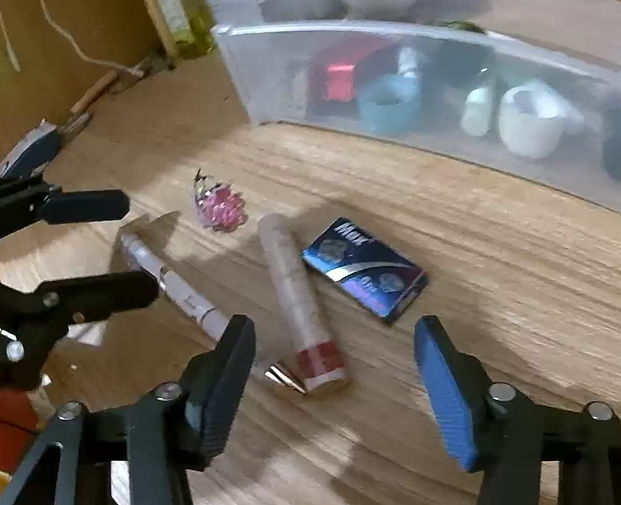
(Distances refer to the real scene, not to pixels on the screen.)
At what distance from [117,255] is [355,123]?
16.4cm

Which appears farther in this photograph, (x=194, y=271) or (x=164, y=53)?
(x=164, y=53)

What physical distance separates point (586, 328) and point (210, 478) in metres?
0.162

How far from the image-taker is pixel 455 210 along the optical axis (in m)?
0.155

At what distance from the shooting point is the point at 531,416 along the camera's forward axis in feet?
0.201

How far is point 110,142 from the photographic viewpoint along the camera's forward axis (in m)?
0.286

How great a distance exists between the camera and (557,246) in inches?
5.12

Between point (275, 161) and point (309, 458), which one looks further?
point (275, 161)

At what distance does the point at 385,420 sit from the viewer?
0.373 ft

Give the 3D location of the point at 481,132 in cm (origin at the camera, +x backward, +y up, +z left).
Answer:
(-14.7, 5.7, -8.2)

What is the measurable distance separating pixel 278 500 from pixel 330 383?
50 millimetres

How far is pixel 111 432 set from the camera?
0.066 metres

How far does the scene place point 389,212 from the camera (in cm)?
16.4

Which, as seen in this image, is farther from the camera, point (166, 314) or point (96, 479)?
point (166, 314)

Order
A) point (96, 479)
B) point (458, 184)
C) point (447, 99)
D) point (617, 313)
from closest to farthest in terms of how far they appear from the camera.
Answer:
point (96, 479) → point (617, 313) → point (447, 99) → point (458, 184)

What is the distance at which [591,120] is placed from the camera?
0.337ft

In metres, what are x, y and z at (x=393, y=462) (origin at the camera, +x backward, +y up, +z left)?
(-0.104, -0.074, -0.028)

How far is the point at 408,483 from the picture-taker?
9.8 cm

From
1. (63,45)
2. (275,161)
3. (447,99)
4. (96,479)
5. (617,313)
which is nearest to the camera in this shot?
(96,479)

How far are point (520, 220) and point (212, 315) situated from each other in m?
0.146

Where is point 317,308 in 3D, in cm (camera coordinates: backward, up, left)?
(-13.4, -2.1, -0.2)

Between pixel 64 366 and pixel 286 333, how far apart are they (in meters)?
0.137

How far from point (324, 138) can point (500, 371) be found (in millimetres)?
161
